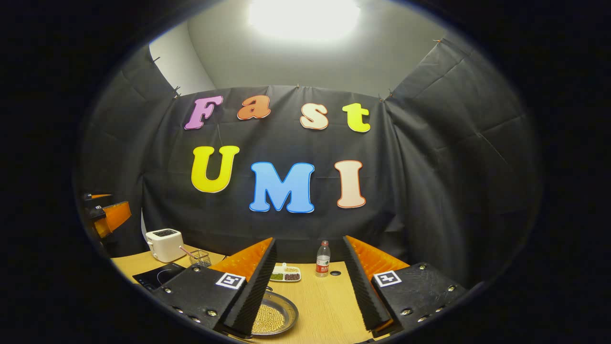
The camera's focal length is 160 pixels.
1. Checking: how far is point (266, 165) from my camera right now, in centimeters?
Approx. 82.2cm.
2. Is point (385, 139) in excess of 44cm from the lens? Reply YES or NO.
YES.
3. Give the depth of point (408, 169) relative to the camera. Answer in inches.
Approx. 27.9in.
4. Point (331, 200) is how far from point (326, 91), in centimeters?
Approx. 91.7cm.
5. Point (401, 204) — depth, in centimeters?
Approx. 72.6cm.
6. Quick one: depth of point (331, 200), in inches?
Approx. 32.1in.
